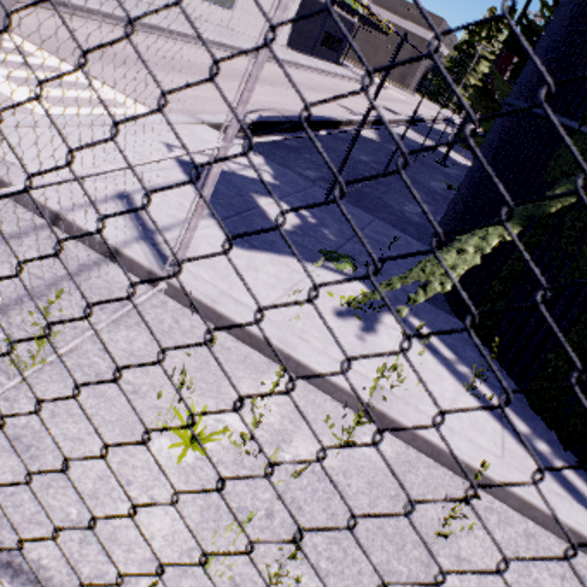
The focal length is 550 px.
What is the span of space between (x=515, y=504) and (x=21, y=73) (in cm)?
949

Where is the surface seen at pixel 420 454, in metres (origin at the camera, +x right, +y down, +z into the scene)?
(1.07, 1.29, 4.68)

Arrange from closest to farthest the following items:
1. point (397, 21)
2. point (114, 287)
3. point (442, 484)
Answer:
point (442, 484) → point (114, 287) → point (397, 21)

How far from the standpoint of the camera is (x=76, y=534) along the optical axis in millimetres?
3044

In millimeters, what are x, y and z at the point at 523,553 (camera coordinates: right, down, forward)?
(1709, 1860, 4188)

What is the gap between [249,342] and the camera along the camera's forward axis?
498cm

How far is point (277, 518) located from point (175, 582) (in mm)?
744

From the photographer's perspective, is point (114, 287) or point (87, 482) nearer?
point (87, 482)

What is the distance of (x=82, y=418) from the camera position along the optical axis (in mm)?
3644

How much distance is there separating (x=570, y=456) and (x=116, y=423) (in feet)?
13.7

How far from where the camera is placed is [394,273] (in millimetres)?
7641

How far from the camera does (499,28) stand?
71.5 meters

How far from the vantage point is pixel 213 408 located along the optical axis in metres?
4.17

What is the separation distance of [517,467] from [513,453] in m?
0.23

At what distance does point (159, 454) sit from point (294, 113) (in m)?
15.4

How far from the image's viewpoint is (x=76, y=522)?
3094 millimetres

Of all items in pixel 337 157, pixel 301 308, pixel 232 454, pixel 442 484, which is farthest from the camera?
pixel 337 157

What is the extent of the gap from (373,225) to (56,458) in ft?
22.3

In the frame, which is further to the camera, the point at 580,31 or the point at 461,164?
the point at 461,164

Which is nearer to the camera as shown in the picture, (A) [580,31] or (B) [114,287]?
(B) [114,287]

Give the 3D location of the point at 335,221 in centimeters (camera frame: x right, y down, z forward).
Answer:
(70, -117, 854)

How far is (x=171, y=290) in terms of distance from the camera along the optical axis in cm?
511

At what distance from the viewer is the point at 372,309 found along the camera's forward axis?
6.32 m
